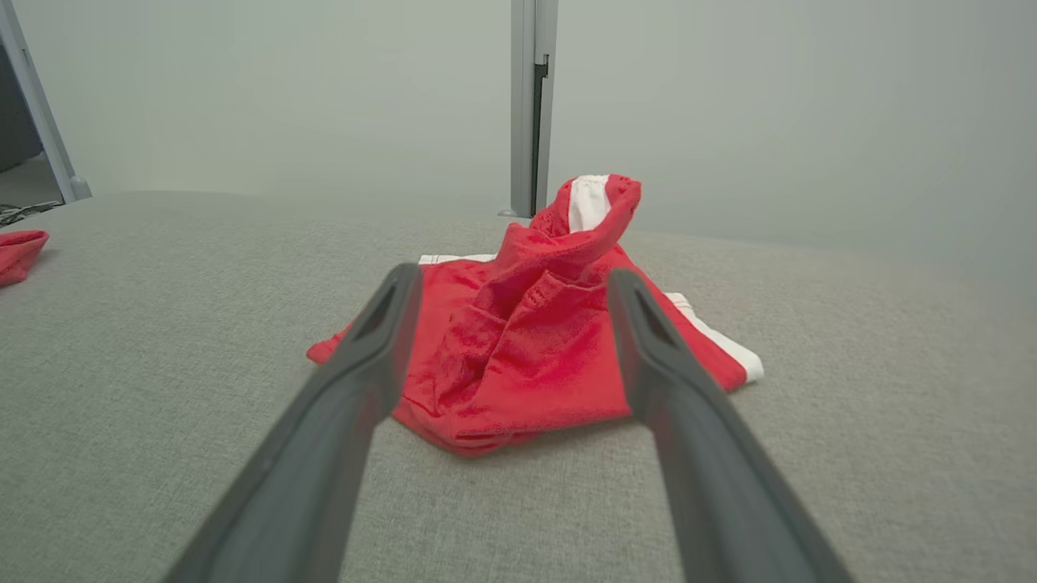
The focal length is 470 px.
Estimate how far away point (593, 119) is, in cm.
74.0
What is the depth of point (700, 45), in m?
0.661
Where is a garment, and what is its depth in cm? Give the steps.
Location: (515, 367)
Endpoints: (528, 227), (579, 424)
Apparent span = sqrt((579 - 528)^2 + (424 - 227)^2) = 203 px
Real span: about 10.8 cm
Distance = focal length * real span / apparent span = 470 * 10.8 / 203 = 25.0 cm
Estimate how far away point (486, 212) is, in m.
0.851
